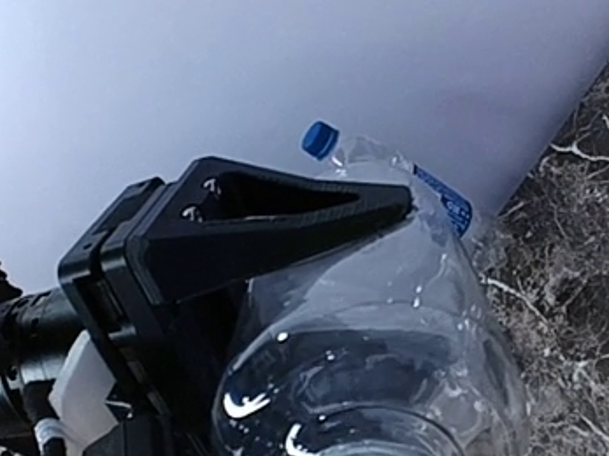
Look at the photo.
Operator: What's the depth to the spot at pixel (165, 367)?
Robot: ~17.4 cm.
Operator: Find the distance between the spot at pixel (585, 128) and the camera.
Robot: ~56.7 cm.
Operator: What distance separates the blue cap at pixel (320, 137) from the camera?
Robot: ~51.3 cm.
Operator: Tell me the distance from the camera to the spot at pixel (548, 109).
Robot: ~64.0 cm.
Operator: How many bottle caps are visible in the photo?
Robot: One bottle cap is visible.
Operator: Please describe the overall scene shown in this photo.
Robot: A black robotic gripper extends from the left over a large, clear plastic container in the foreground. Behind it lies a transparent bottle with blue details, resting on a plain pale surface. A dark, marbled surface with light veins is visible on the right.
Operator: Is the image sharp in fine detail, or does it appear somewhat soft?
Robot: The image appears somewhat soft, with limited fine detail.
